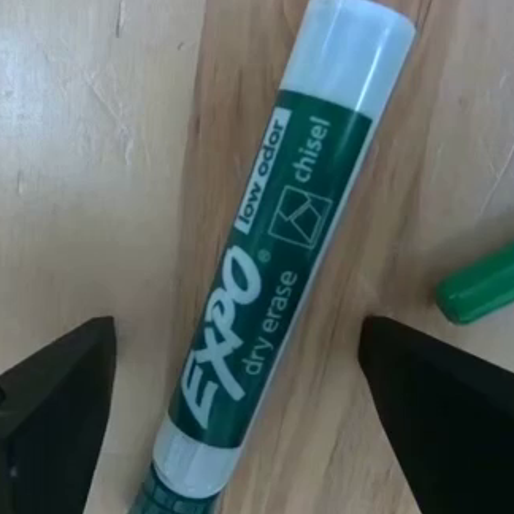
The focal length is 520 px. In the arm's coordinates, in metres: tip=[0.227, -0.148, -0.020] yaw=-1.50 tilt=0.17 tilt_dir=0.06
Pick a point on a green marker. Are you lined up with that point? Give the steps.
Green marker: at (275, 248)
Going straight down, the gripper lands at: (246, 342)
Error right in the picture ≈ 0.002 m
Error up in the picture ≈ 0.024 m
Picture right, in the arm's axes = (cos(yaw), sin(yaw)) = (cos(-1.50), sin(-1.50)) = (0.071, -0.997)
Picture up, in the arm's axes = (-sin(yaw), cos(yaw)) = (0.997, 0.071)
Move = error right · picture right + error up · picture up = 0.002 · (0.071, -0.997) + 0.024 · (0.997, 0.071) = (0.024, 0.000) m
Target = tip + move = (0.227, -0.148) + (0.024, 0.000) = (0.251, -0.148) m
Length of the move = √(0.024² + 0.000²) = 0.024 m
Lined up (within 0.02 m)? 0.024 ≥ 0.02, so no
